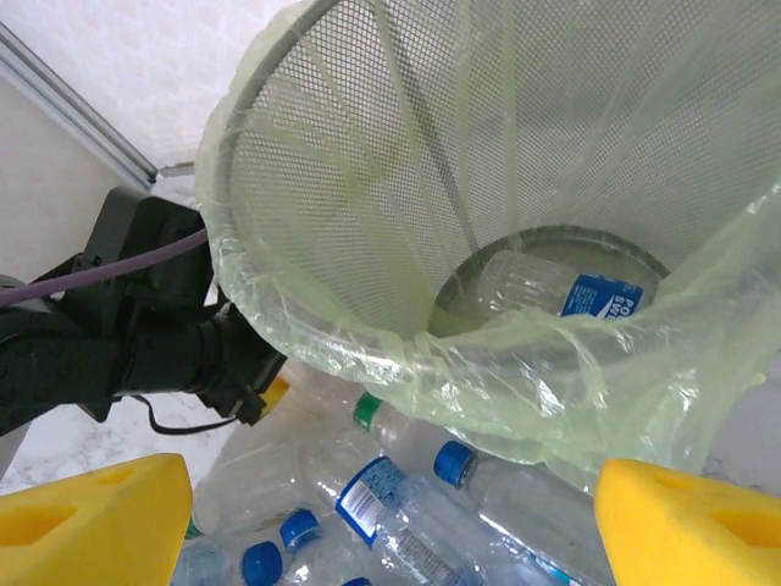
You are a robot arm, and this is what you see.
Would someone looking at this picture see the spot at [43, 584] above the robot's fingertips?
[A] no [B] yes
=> [A]
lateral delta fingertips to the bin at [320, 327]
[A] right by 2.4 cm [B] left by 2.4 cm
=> [B]
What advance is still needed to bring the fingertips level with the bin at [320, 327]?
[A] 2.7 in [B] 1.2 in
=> [A]
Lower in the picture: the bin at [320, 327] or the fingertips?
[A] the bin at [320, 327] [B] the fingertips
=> [B]
